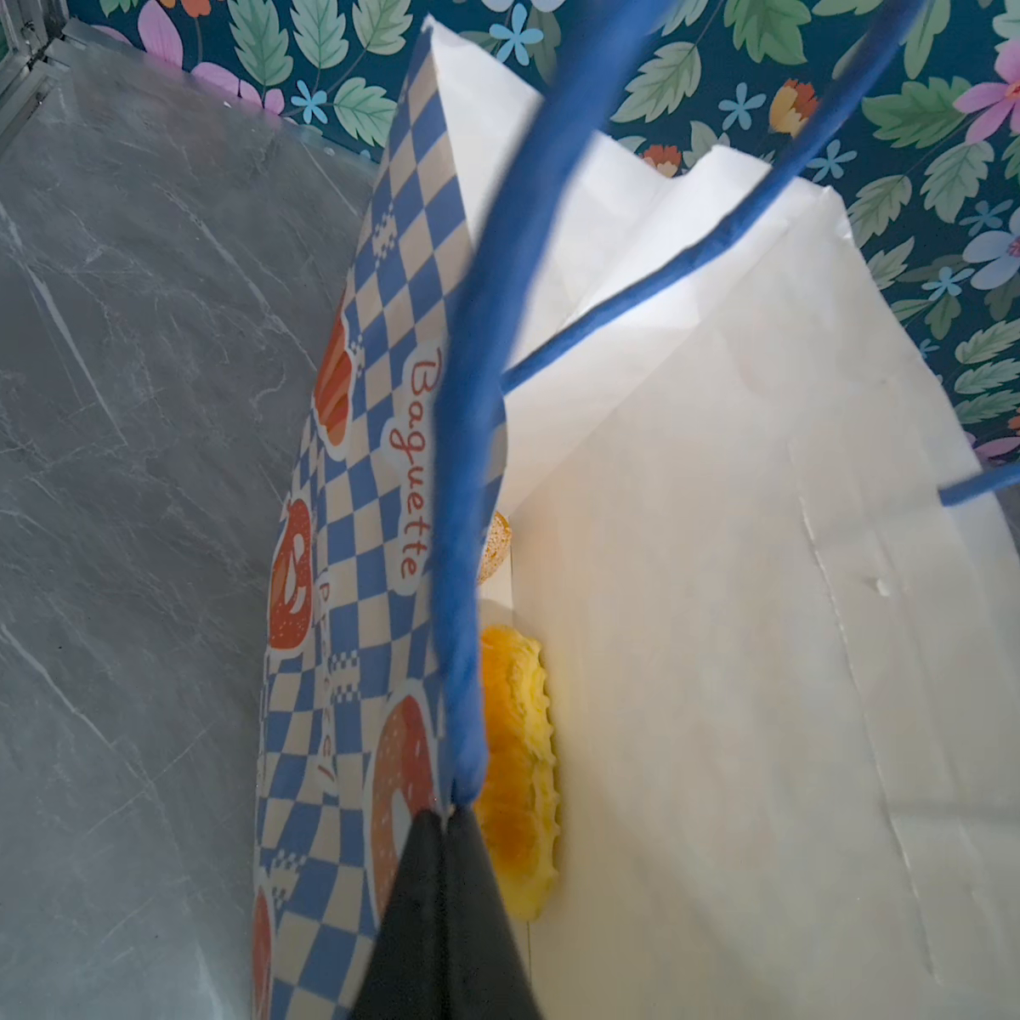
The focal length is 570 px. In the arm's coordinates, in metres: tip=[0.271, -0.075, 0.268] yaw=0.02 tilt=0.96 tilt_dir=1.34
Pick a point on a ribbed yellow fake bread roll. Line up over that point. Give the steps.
Ribbed yellow fake bread roll: at (518, 805)
Going straight down, the gripper lands at: (389, 837)
Offset right in the image ≈ 0.098 m
Offset up in the image ≈ 0.007 m
Image right, in the arm's axes = (cos(yaw), sin(yaw)) = (cos(0.02), sin(0.02)) = (1.000, 0.020)
Image up, in the arm's axes = (-sin(yaw), cos(yaw)) = (-0.020, 1.000)
Move = offset right * image right + offset up * image up = 0.098 * (1.000, 0.020) + 0.007 * (-0.020, 1.000) = (0.098, 0.009) m
Goal = tip + move = (0.271, -0.075) + (0.098, 0.009) = (0.369, -0.066) m
Distance to move = sqrt(0.098^2 + 0.009^2) = 0.098 m
Already lined up (within 0.02 m)? 0.098 >= 0.02, so no
